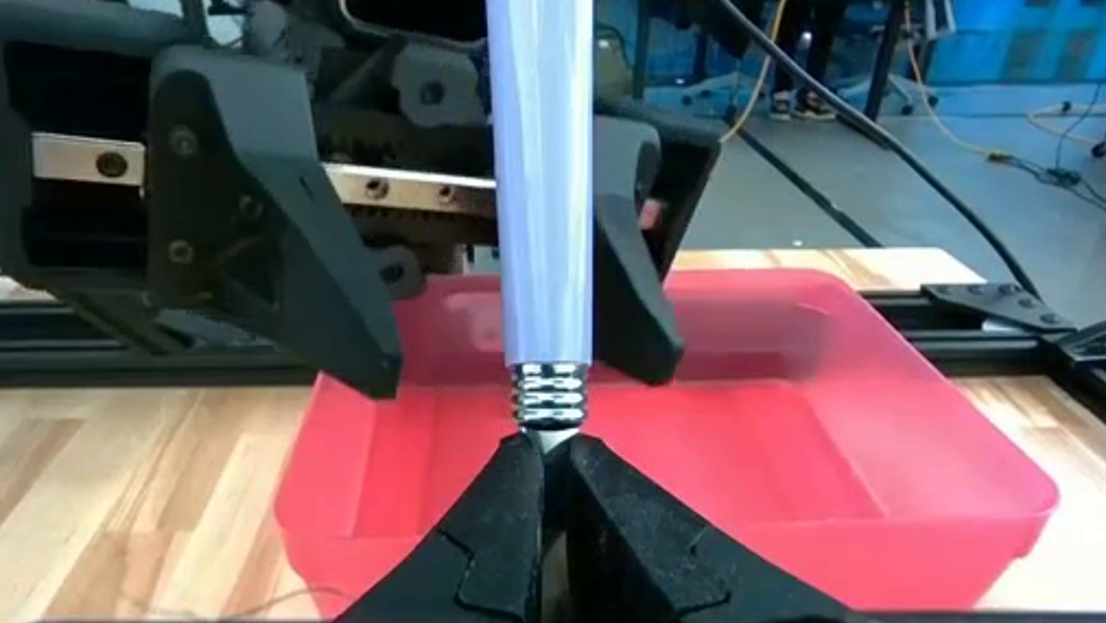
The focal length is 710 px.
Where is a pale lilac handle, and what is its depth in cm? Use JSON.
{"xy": [536, 165], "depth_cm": 10.3}
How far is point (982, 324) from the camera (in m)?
0.422
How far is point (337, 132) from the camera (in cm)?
17.5
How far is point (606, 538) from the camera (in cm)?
8.2
